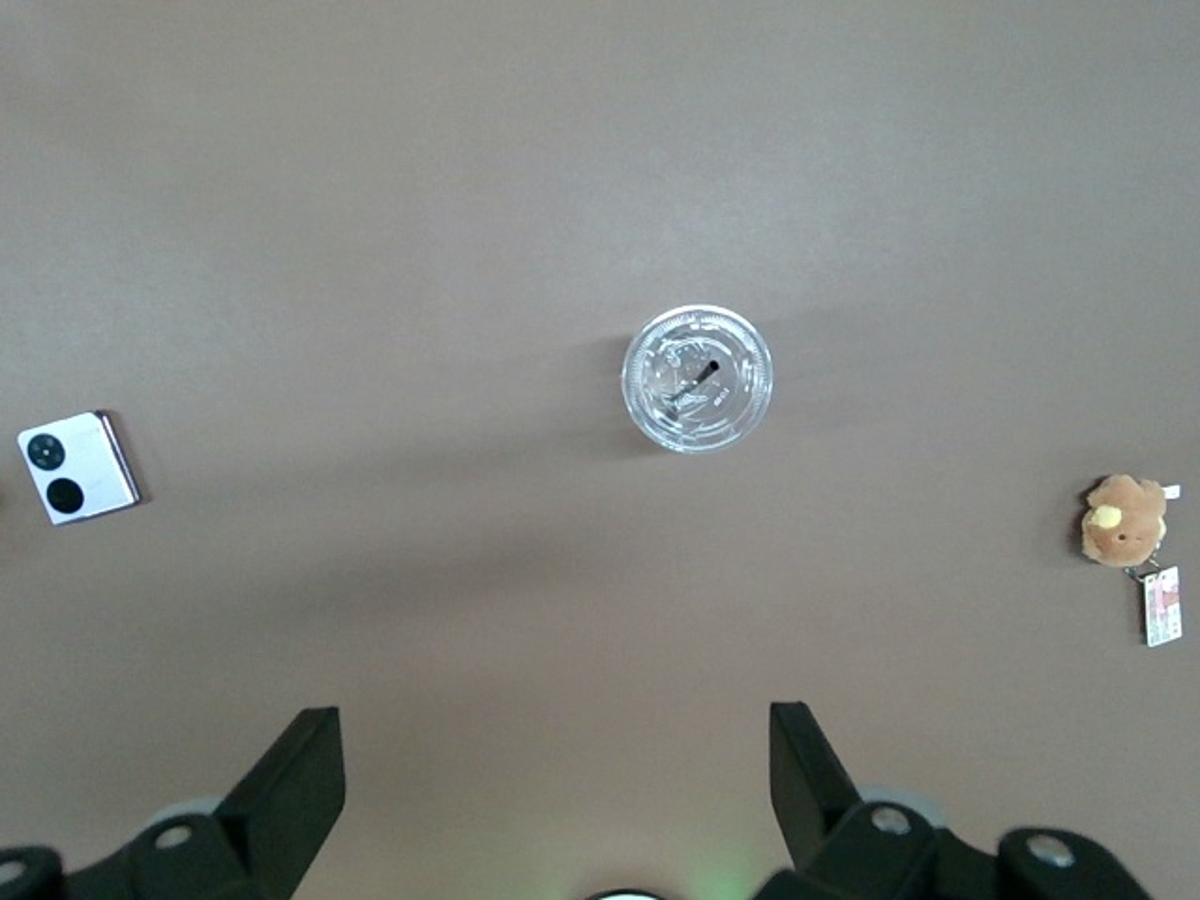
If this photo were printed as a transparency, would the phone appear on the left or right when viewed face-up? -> left
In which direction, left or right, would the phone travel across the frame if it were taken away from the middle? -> left
